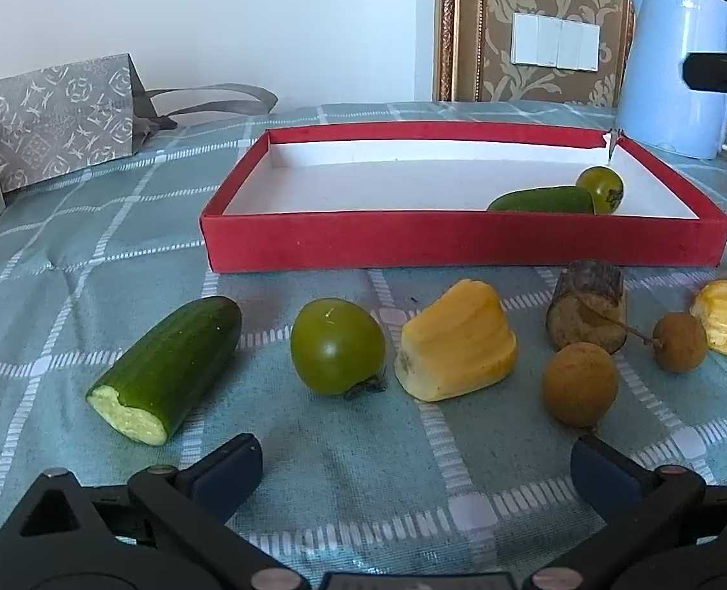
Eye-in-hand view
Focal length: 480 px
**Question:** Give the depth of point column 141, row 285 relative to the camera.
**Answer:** 25.3 cm.

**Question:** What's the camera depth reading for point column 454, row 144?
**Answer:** 39.1 cm.

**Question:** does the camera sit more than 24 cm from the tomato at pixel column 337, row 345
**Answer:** No.

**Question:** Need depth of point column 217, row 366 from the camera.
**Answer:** 18.1 cm.

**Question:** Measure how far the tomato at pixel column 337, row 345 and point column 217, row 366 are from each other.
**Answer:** 5.2 cm.

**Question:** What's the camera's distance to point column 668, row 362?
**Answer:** 17.2 cm.

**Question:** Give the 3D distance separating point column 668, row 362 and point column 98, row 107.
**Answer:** 54.6 cm.

